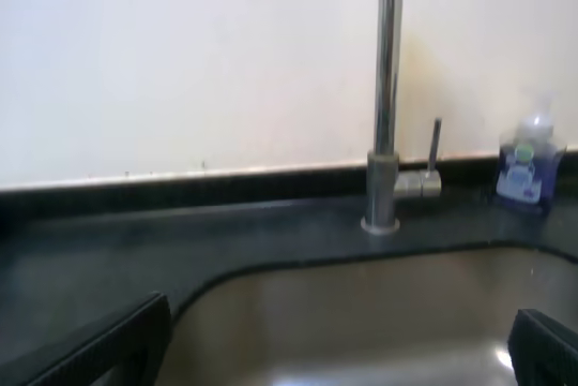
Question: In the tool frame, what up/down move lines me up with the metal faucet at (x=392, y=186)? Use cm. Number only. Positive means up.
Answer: -11.5

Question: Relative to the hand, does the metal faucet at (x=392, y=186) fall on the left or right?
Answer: right

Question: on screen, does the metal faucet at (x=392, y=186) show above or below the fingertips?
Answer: above

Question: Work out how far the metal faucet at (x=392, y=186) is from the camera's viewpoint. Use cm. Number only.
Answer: 42.8

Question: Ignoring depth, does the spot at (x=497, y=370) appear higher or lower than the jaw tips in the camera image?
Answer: lower

